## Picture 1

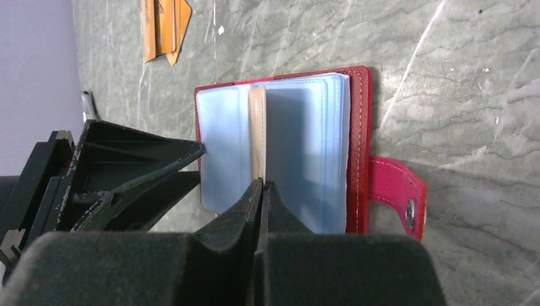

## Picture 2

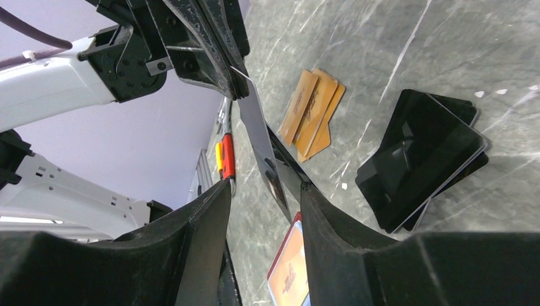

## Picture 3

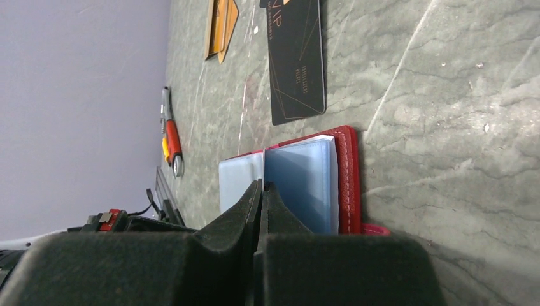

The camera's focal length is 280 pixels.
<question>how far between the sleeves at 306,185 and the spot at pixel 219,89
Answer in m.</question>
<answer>0.188 meters.</answer>
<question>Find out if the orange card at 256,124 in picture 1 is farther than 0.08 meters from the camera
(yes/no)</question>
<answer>Yes.</answer>
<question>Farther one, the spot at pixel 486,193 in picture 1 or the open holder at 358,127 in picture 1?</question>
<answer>The open holder at 358,127 in picture 1.</answer>
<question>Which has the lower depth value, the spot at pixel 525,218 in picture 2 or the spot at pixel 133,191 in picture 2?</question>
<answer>The spot at pixel 525,218 in picture 2.</answer>
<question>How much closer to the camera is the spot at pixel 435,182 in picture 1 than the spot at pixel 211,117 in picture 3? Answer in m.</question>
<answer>0.200 meters.</answer>
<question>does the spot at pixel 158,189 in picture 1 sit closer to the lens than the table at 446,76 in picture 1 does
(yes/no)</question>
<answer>No.</answer>
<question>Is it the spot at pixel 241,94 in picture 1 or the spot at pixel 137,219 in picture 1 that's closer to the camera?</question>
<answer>The spot at pixel 241,94 in picture 1.</answer>
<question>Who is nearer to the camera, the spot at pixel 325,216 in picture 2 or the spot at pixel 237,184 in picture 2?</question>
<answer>The spot at pixel 325,216 in picture 2.</answer>
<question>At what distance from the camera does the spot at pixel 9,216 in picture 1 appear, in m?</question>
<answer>0.134 meters.</answer>
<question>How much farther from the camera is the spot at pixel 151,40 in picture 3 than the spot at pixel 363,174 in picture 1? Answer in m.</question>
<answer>0.521 meters.</answer>
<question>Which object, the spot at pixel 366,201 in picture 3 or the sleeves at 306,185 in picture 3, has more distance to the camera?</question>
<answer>The sleeves at 306,185 in picture 3.</answer>
